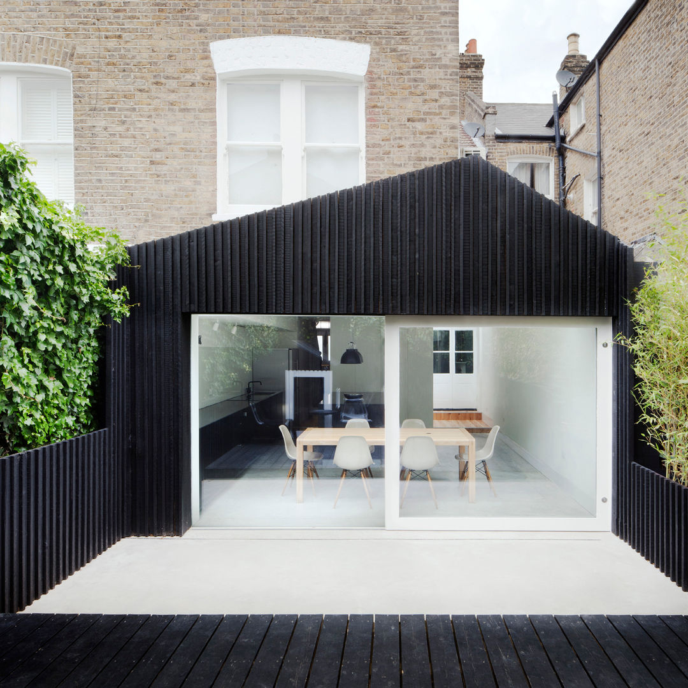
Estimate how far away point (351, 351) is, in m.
5.098
